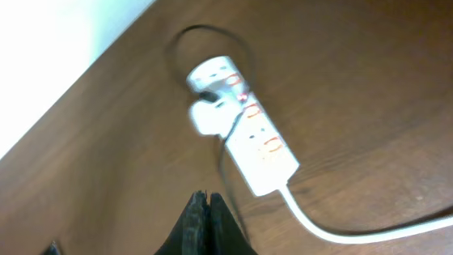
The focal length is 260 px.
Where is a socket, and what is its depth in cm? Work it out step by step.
Location: (257, 148)
Edges: (196, 67), (276, 189)
Span in the image = √((276 − 196)² + (189 − 67)²) = 146 px
Real span ≈ 21.0 cm
Depth = focal length × real span ÷ span in the image = 260 × 21.0 ÷ 146 = 37.4 cm
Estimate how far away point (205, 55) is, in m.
0.44
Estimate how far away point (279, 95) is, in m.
0.37
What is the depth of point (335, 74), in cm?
34.5
